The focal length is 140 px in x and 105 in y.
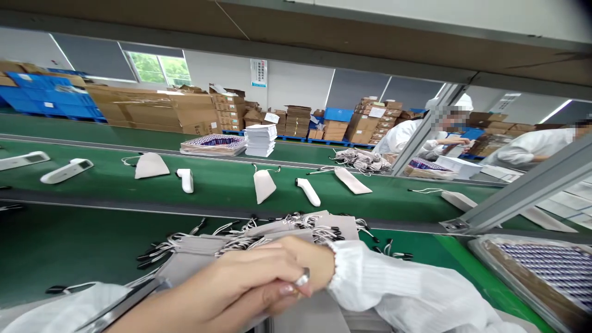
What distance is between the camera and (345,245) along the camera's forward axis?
7.51 inches

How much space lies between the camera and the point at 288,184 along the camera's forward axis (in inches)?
20.41

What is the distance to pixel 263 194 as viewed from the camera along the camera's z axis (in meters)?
0.408

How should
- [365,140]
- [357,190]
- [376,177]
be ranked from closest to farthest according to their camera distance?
[357,190], [376,177], [365,140]

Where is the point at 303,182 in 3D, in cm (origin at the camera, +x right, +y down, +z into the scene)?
(1.3, 6.7, 48.5)

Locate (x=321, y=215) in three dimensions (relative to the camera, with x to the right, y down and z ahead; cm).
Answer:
(5.0, 14.7, 33.8)

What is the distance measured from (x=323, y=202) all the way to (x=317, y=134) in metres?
3.152

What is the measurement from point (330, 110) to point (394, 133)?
2.169m

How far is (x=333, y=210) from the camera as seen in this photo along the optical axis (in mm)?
414

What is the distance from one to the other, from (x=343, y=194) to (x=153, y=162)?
0.698 metres

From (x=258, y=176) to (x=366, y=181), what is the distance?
44.5cm

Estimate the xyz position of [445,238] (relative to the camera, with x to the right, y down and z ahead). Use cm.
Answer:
(36.4, 23.3, 35.8)

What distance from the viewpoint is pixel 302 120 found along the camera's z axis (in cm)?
299.8

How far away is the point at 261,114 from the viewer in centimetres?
310.2

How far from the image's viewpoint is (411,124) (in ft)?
3.030

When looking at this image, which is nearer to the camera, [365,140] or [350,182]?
[350,182]

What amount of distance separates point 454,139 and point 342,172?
31.12 inches

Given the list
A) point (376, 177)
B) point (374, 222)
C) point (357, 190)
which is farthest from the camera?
point (376, 177)

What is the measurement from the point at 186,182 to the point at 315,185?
1.338 ft

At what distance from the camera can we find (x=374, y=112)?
278.7cm

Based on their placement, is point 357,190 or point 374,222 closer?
point 374,222

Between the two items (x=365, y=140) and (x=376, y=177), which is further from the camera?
(x=365, y=140)

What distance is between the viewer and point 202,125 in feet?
3.697
